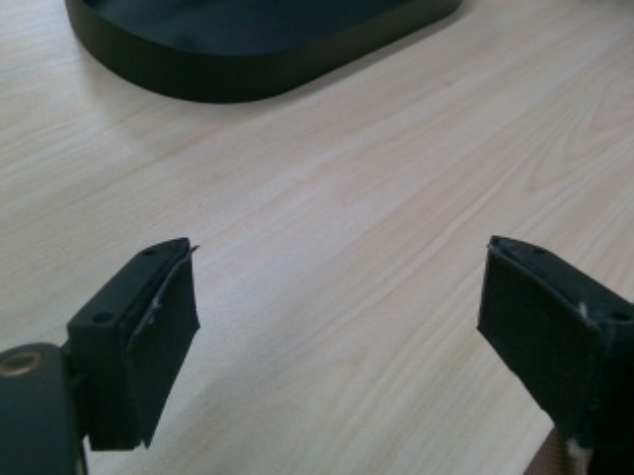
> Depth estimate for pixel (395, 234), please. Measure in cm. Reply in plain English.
Looks like 20.1 centimeters.
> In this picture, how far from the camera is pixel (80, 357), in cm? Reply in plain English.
Maybe 6.5 centimeters.
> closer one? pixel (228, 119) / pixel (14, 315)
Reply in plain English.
Pixel (14, 315) is the nearer one.
